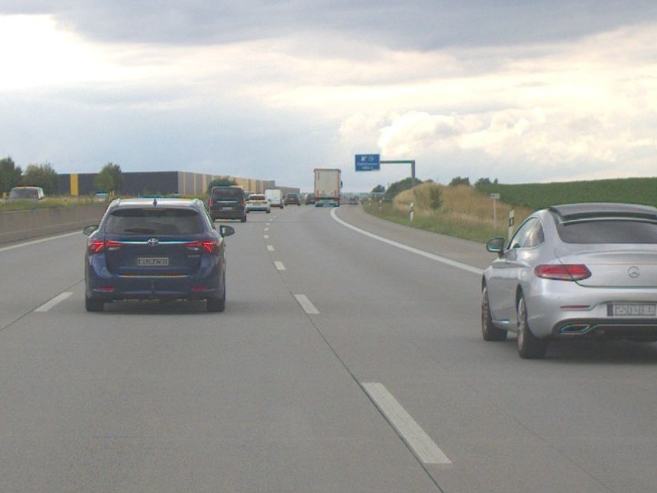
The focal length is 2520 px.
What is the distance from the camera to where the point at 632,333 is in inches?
826

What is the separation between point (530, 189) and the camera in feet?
246

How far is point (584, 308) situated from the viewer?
2121 centimetres

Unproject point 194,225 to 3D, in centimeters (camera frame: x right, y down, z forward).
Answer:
(-157, -25, 2947)

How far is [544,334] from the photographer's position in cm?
2381

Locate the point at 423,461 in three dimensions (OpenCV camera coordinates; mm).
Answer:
(546, 1218, 14433)

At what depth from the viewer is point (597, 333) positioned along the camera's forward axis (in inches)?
830

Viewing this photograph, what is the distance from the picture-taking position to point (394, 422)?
16.9m

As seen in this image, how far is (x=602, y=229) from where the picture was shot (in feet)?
71.7

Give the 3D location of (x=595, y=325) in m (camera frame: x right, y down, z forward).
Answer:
(2.23, 0.65, 21.10)

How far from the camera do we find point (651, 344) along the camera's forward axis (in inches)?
841

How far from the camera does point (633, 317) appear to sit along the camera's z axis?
21.0m
